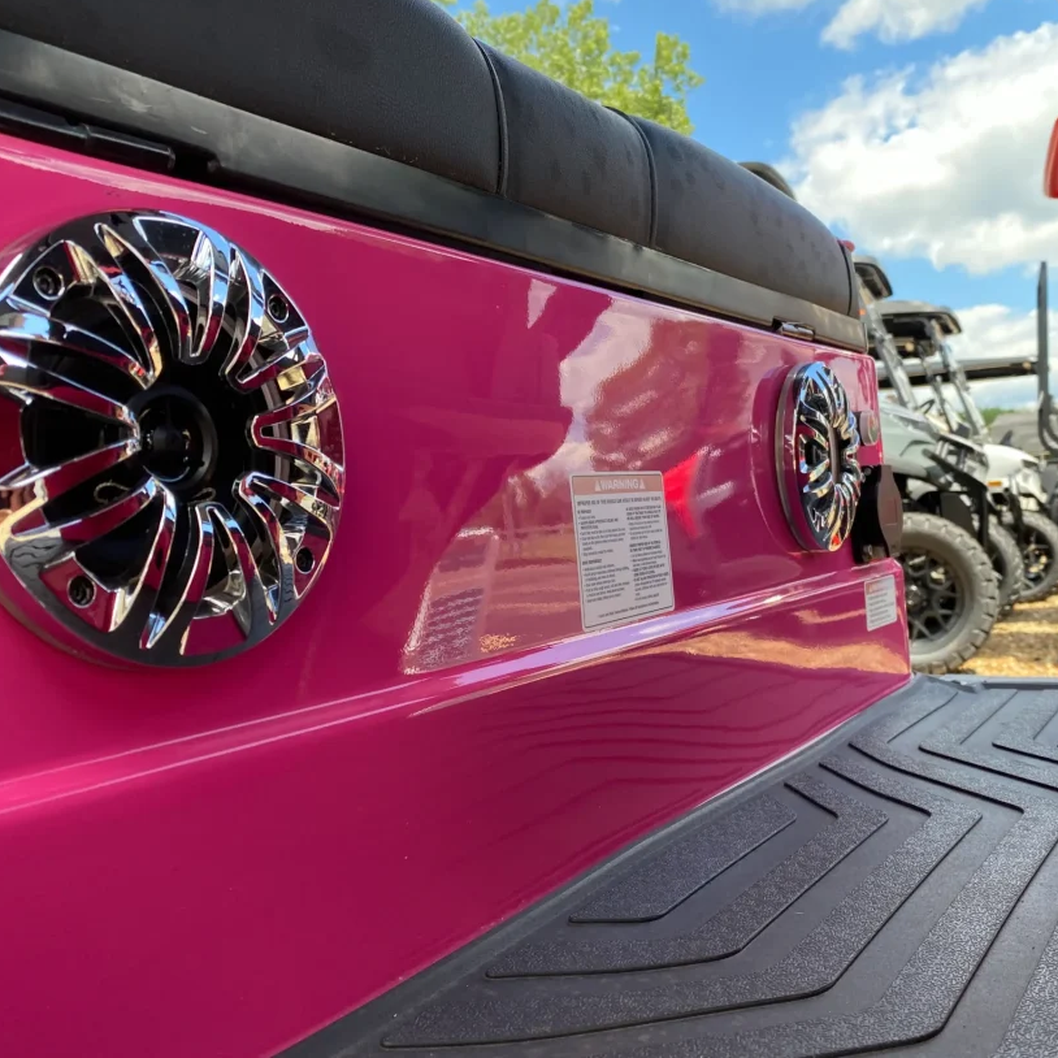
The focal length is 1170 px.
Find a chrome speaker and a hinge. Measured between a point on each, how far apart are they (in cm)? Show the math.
Chrome speaker: at (139, 441), depth ≈ 44.6 cm
Hinge: at (72, 133), depth ≈ 45.3 cm
Difference in the image plane ≈ 12.3 cm
Depth difference = 45.3 - 44.6 = 0.7 cm
Straight-line distance = √(difference in the image plane² + depth difference²) = √(12.3² + 0.7²) = 12.3 cm
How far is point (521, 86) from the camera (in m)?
0.64
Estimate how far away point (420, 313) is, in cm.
55.7
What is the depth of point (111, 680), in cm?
43.9
